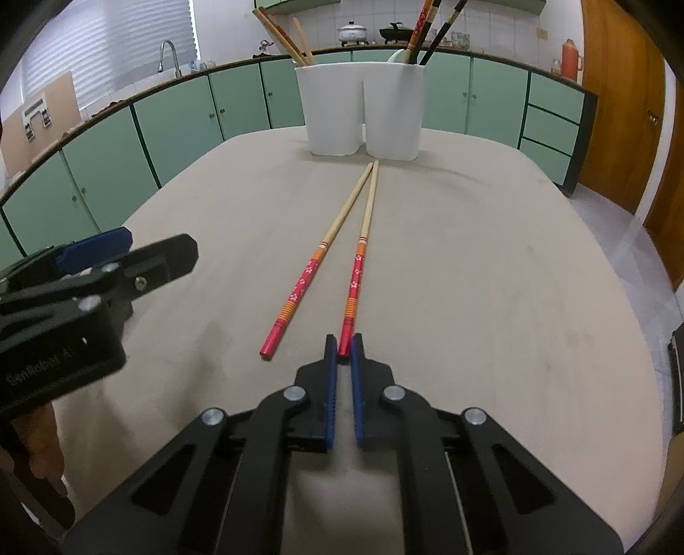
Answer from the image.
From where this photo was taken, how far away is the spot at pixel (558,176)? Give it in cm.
115.8 cm

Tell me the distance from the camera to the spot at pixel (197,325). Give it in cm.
14.3 cm

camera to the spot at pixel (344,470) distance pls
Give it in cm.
8.8 cm

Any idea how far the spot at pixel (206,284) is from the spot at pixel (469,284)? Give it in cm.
17.5 cm

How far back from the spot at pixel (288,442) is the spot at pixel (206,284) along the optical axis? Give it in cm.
10.3 cm

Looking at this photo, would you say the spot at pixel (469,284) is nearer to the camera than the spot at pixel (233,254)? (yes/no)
yes

